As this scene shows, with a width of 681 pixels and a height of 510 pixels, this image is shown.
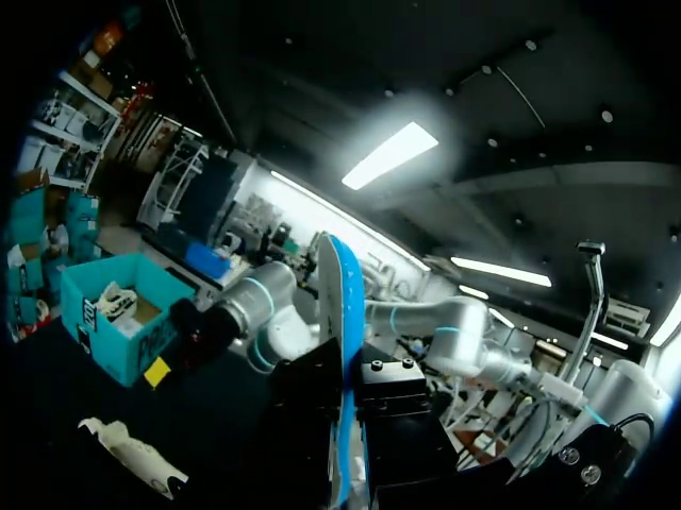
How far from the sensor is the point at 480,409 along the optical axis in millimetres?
2795

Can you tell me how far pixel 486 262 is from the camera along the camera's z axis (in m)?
3.910

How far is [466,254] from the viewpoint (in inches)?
184.83

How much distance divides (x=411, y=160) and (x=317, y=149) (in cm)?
191.4

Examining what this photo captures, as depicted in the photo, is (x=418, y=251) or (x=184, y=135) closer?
(x=184, y=135)

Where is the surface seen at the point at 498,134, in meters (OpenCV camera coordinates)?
(1.581, -1.323, 1.660)

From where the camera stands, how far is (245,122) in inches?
148.43

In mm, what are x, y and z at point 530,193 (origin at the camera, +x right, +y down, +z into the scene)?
(2344, -862, 2056)

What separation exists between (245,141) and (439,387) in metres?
5.975

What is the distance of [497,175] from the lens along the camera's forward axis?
1919 millimetres

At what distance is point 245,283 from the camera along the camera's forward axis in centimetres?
40.5

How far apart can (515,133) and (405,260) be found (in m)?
4.069

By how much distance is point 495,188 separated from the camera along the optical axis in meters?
2.149

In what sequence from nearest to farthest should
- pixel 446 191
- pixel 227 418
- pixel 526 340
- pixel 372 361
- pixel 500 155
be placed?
pixel 372 361, pixel 227 418, pixel 500 155, pixel 446 191, pixel 526 340

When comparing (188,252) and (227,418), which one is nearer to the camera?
(227,418)

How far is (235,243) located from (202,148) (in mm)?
2429

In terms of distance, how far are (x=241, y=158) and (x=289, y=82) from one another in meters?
2.930

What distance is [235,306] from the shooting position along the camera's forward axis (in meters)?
0.351

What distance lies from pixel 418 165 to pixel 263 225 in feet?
11.498

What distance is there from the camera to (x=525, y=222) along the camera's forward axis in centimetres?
258.2

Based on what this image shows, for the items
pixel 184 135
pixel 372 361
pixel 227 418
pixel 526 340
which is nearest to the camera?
pixel 372 361

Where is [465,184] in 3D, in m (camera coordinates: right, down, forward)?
(1.538, -0.998, 2.498)

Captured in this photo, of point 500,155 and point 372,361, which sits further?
point 500,155
